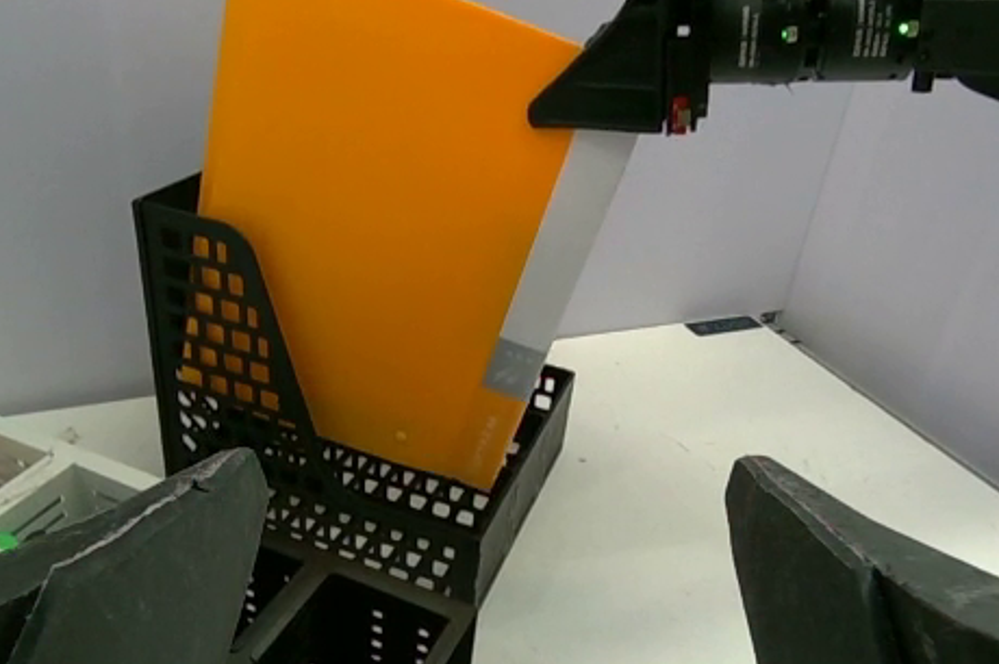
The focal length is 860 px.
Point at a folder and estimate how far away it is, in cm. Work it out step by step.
Pixel: (420, 226)
Edge pixels: (209, 145), (573, 288)
Span in the image = √((573 - 209)² + (288 - 145)²) = 391 px
Real span ≈ 23.9 cm
Distance = focal length × real span / span in the image = 860 × 23.9 / 391 = 52.6 cm
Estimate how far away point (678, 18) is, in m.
0.429
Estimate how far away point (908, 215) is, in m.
0.994
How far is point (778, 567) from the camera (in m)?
0.120
